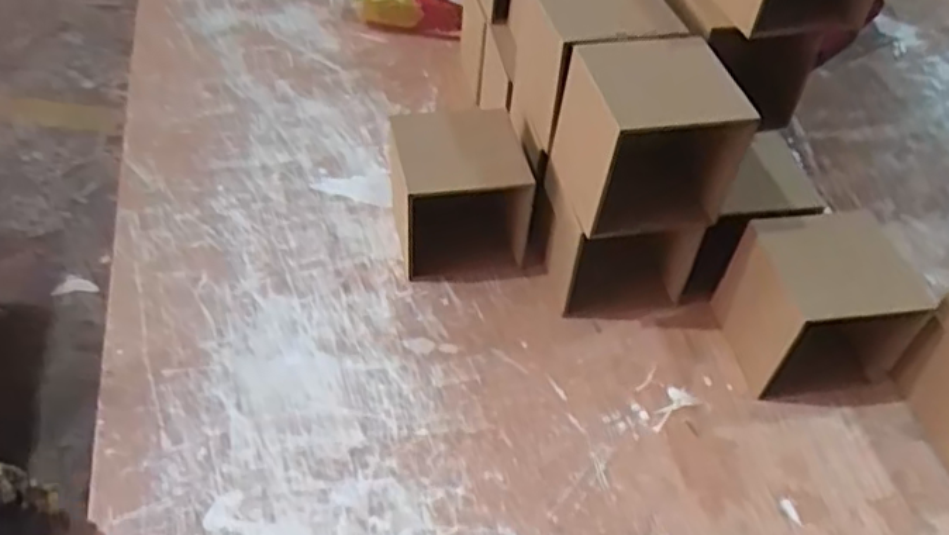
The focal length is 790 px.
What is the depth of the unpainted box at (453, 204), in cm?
72.5
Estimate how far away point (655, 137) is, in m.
0.580
